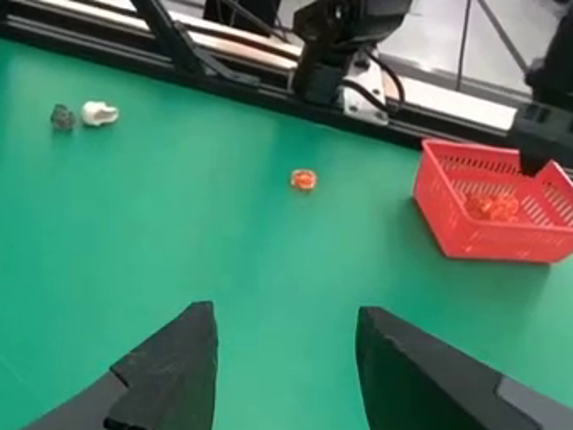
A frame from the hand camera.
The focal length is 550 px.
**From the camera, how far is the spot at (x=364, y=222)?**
0.514 m

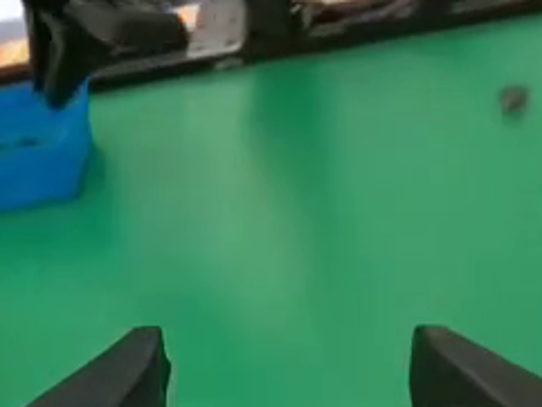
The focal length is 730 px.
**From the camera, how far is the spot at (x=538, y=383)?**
0.086 m

